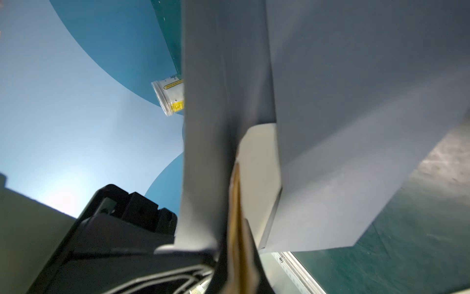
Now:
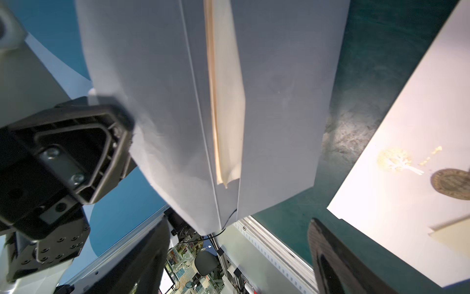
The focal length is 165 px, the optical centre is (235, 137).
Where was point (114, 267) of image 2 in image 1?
on the gripper
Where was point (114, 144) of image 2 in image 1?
moved
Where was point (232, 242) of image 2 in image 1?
[266, 263]
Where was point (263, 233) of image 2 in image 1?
[303, 274]
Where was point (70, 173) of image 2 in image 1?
moved
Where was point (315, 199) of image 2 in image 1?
[393, 282]
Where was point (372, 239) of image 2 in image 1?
out of view
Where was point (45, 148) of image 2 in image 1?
moved
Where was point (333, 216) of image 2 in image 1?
out of view
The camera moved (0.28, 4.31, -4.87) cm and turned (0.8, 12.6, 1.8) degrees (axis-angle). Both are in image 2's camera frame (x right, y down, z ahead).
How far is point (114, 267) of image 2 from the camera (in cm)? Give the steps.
Match in image 1: it moves with the camera, so can't triangulate
Estimated depth ≈ 6.5 cm
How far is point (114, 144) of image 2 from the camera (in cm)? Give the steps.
Match in image 1: it moved, so can't triangulate
Estimated depth ≈ 9.6 cm
